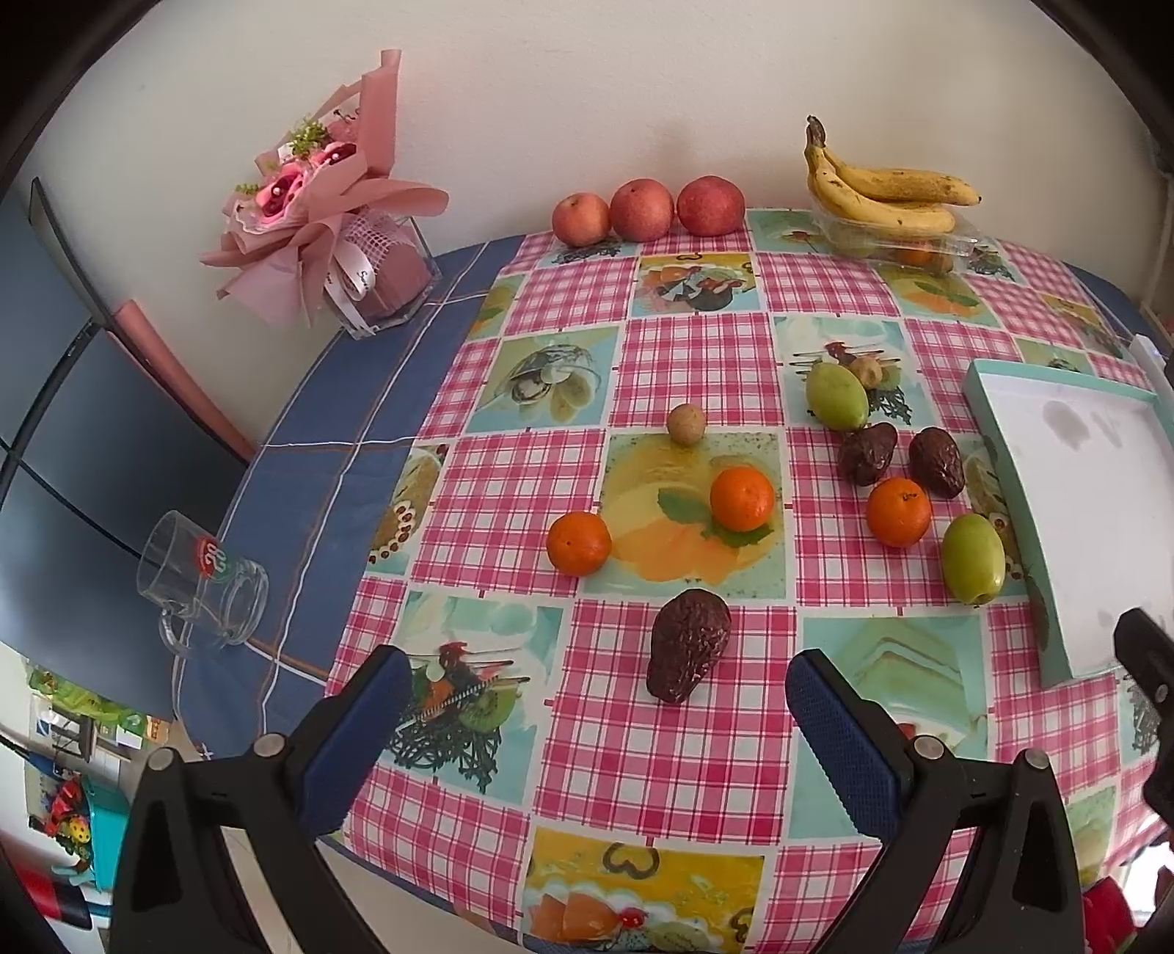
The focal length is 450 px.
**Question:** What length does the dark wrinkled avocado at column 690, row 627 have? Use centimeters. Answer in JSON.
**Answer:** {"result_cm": 5.6}

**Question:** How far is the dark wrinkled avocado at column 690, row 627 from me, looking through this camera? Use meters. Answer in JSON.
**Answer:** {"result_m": 0.199}

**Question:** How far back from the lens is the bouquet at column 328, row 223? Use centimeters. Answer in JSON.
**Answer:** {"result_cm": 28.6}

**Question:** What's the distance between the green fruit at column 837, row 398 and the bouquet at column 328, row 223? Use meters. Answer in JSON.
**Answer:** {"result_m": 0.431}

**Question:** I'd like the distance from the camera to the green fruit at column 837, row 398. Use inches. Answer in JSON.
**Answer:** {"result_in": 9.5}

